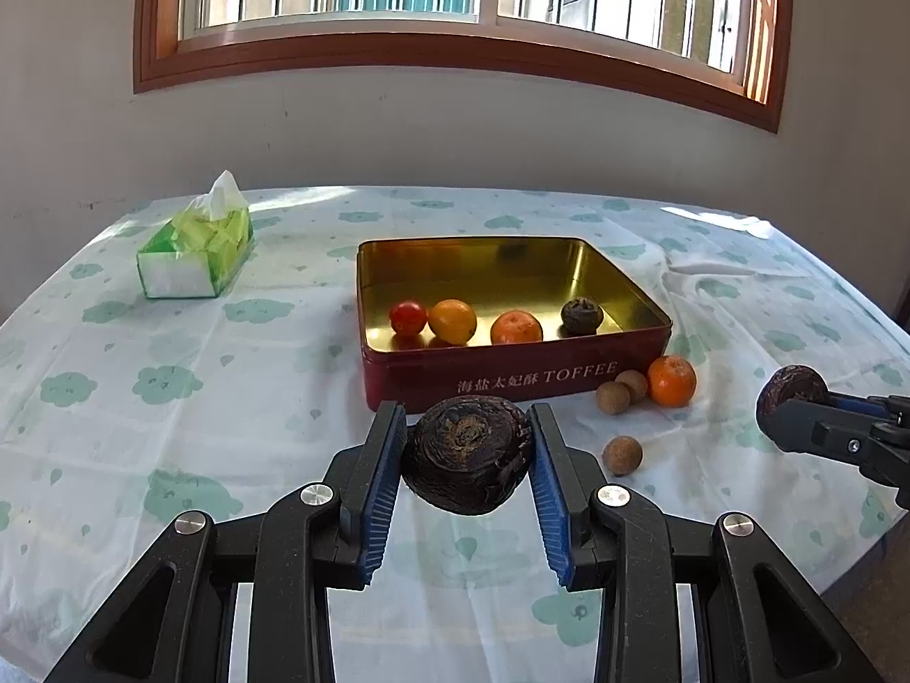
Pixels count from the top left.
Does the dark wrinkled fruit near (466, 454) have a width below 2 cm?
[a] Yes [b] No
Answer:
b
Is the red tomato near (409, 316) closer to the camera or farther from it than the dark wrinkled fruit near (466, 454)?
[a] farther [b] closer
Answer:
a
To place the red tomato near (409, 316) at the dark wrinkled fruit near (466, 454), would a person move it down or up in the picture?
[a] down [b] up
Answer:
a
